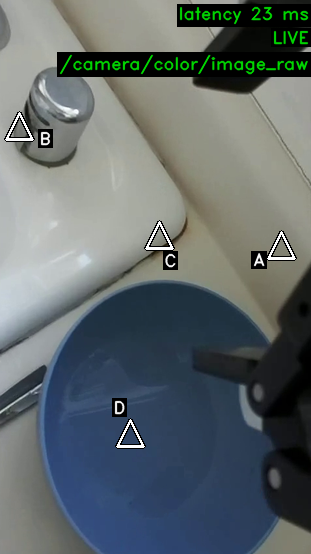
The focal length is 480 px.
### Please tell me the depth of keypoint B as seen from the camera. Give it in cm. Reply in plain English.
Keypoint B appears at a camera distance of 33.5 centimetres.

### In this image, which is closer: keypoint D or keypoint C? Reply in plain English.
Keypoint D and keypoint C differ in depth, and the closer of them is keypoint D.

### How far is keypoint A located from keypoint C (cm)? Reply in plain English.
The straight-line distance between keypoint A and keypoint C is 9.9 centimetres.

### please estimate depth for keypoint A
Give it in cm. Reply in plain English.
Looking through the camera, keypoint A is about 38.5 centimetres away.

